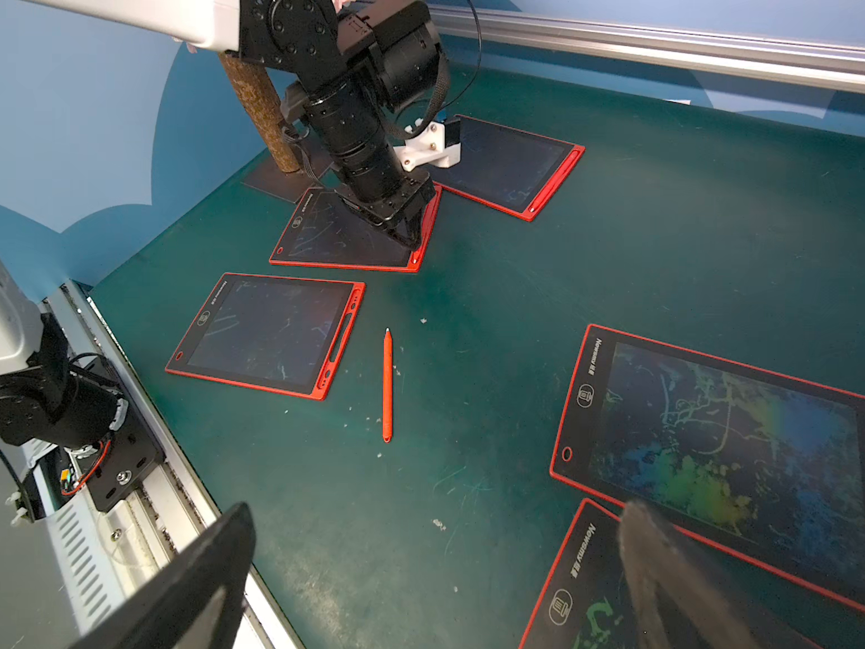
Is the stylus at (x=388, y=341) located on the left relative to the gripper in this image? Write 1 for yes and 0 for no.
1
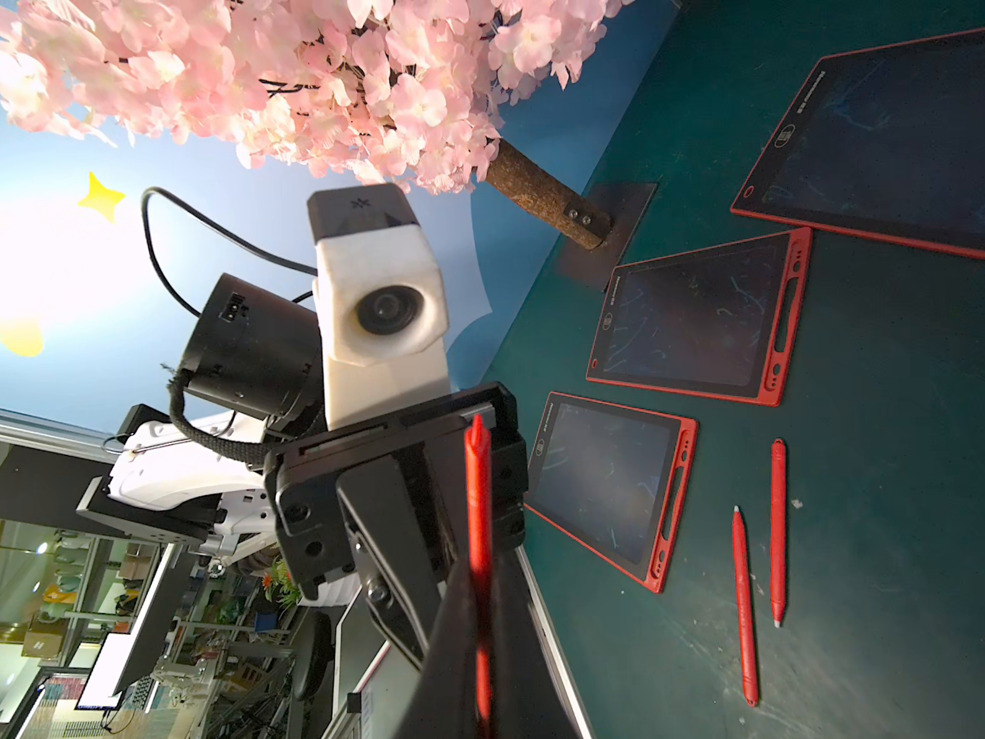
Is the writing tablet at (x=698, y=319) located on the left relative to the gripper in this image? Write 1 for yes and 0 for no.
0
